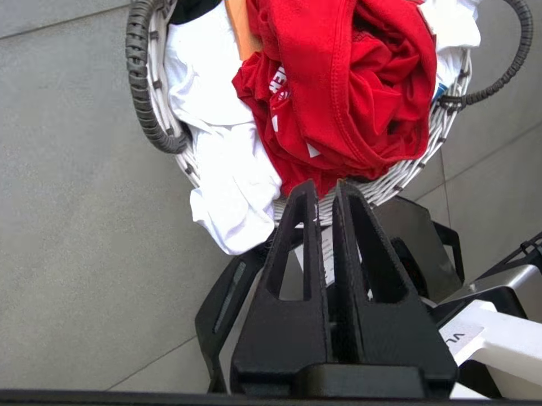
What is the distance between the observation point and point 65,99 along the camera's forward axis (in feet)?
1.882

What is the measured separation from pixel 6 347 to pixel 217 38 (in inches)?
24.10

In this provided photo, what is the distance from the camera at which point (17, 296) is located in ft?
1.991

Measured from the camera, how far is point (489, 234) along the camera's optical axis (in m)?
1.243

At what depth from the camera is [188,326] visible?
30.51 inches

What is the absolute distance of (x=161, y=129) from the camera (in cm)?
29.1

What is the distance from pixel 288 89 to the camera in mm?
299

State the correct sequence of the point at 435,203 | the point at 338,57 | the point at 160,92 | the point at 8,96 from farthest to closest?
the point at 435,203 → the point at 8,96 → the point at 160,92 → the point at 338,57

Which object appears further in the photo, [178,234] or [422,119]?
[178,234]

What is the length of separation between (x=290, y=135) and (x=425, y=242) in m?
0.448

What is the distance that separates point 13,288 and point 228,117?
1.636ft

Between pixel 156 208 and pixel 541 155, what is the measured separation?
1.293m

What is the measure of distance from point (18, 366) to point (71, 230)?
250mm

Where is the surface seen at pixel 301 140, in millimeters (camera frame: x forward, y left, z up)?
(320, -27, 55)

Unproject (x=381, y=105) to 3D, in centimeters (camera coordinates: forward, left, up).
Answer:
(28.6, -8.7, 7.7)

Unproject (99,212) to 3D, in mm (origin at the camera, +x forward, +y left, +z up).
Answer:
(635, 289, -16)

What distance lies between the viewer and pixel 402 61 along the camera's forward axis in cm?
28.9

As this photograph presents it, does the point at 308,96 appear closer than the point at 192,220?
Yes

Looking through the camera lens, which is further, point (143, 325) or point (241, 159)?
point (143, 325)

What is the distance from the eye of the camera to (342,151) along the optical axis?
297 mm

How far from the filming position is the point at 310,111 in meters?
0.290

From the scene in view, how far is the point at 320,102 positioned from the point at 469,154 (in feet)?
3.052

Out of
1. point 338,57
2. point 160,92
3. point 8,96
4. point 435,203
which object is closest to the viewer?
point 338,57
